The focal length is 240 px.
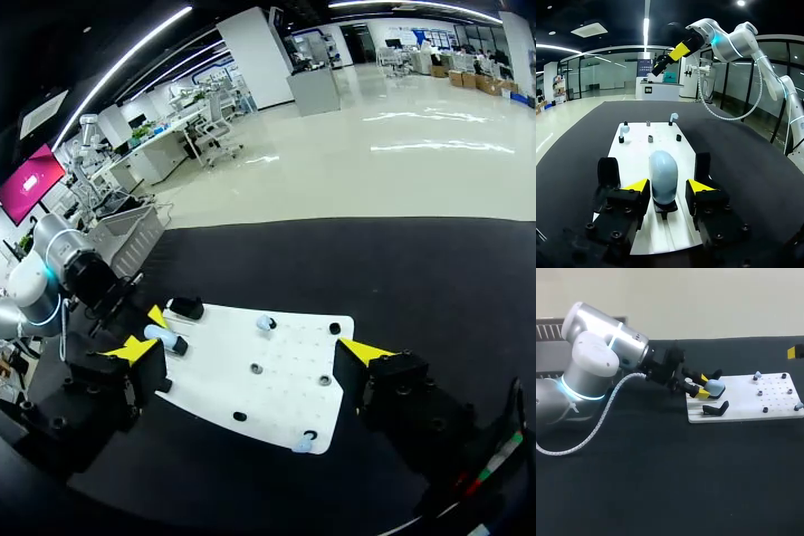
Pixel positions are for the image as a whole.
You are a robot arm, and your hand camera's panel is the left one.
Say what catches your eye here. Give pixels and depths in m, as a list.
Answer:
- board [282,386]: 0.237 m

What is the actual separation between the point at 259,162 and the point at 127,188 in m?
2.690

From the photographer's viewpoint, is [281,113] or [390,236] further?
[281,113]

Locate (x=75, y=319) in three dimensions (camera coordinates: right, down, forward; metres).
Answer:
(-0.520, 0.147, 0.473)

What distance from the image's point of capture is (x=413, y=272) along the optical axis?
0.270m

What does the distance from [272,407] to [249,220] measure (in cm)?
173.4

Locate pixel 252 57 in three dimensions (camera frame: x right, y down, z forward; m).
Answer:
(-0.264, -4.248, 3.347)

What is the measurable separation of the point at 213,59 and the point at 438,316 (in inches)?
267.32

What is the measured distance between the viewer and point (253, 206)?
1990 mm

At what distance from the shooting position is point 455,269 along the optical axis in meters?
0.244

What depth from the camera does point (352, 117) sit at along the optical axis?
2.703 m

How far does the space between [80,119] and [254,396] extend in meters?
3.039

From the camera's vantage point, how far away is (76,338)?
42.1 cm

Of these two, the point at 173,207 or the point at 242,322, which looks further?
the point at 173,207

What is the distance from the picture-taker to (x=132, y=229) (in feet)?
1.525

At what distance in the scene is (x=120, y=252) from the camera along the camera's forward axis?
17.60 inches

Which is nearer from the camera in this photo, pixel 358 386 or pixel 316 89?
pixel 358 386

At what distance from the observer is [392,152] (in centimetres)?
182.6
